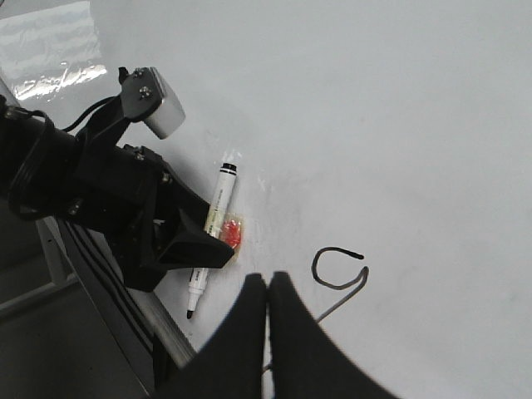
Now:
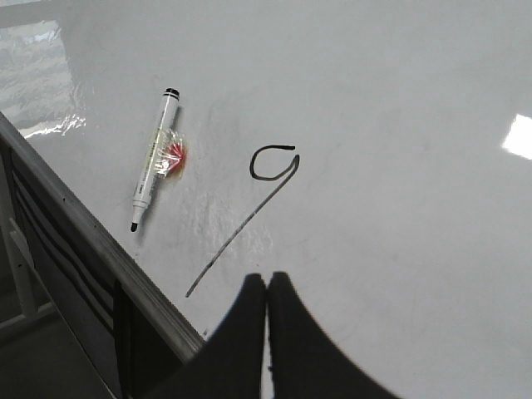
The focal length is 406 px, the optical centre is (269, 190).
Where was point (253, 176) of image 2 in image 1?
[315, 279]
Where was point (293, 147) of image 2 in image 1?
[362, 257]
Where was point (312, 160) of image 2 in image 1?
[382, 277]
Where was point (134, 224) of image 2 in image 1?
[189, 312]
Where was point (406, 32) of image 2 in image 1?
[500, 149]
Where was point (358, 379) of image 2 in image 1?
on the gripper
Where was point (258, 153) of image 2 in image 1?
[322, 253]
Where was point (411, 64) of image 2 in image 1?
[503, 191]
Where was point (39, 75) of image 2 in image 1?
[79, 98]
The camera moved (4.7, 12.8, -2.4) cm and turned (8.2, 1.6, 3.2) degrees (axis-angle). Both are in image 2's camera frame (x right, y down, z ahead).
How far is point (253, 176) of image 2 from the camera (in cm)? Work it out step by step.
In image 1: (315, 279)
Lens distortion: small
Corrected for the turn = (315, 279) rotated by (-8.2, -1.6, -3.2) degrees = (312, 339)
Parallax in y = 339 - 176 = 163 px
Pixels from centre = 339 - 190 = 149 px
Depth = (focal length * move down - pixels from centre * move ahead) / parallax = (406 * 12.8 - 149 * (-2.4)) / 163 = (5196.8 - (-357.6)) / 163 = 5554.4 / 163 = 34.1 cm
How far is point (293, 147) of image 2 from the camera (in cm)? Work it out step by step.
In image 1: (362, 257)
Lens distortion: small
Corrected for the turn = (362, 257) rotated by (-8.2, -1.6, -3.2) degrees = (358, 313)
Parallax in y = 313 - 147 = 166 px
Pixels from centre = 313 - 190 = 123 px
Depth = (focal length * move down - pixels from centre * move ahead) / parallax = (406 * 12.8 - 123 * (-2.4)) / 166 = (5196.8 - (-295.2)) / 166 = 5492 / 166 = 33.1 cm
